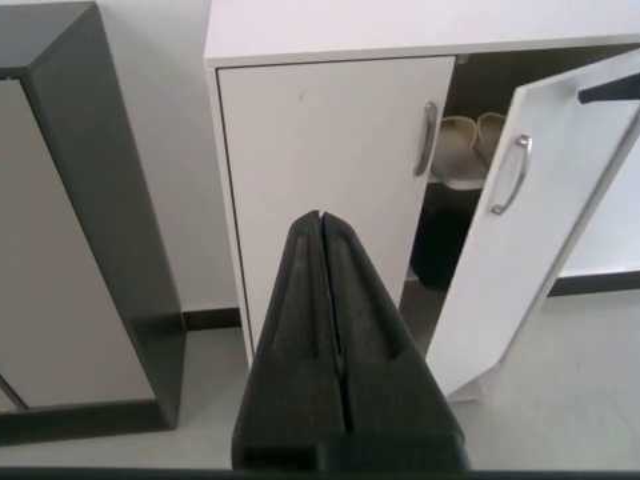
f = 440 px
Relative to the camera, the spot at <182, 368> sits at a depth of 41.7 in.
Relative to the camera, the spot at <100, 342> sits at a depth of 28.2 in.
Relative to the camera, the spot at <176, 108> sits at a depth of 30.5 in.
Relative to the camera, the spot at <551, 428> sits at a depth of 39.9 in.
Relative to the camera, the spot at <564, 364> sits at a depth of 44.7 in.
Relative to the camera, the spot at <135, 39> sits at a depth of 27.2 in.
